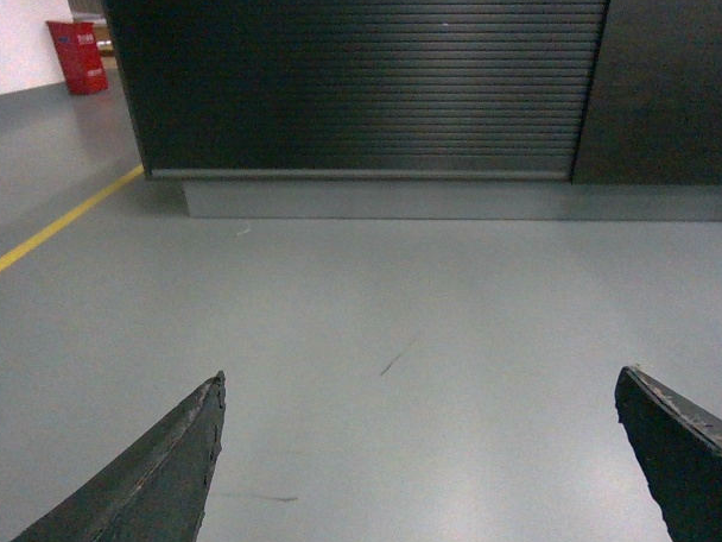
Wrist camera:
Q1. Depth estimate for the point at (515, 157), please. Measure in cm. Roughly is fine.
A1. It's about 142 centimetres away.

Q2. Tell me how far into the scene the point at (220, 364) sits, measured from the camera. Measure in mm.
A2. Its depth is about 1065 millimetres.

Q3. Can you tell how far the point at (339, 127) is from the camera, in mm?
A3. Around 1421 millimetres.

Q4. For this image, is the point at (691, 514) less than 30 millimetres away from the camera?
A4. no

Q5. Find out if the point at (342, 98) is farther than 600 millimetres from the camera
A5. yes

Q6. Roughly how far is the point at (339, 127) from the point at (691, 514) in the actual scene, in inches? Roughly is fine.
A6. 56 inches or so.

